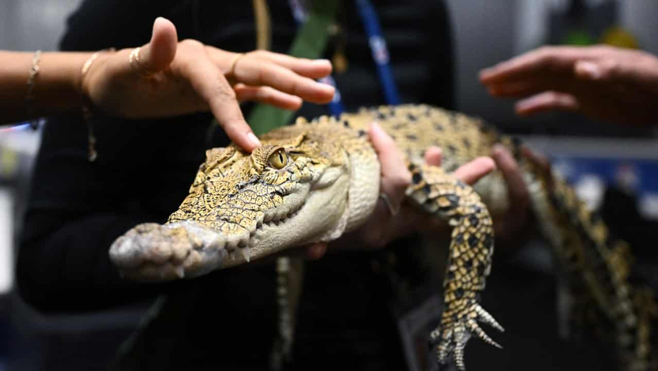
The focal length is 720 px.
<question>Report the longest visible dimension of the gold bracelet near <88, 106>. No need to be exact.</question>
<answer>0.07 metres</answer>
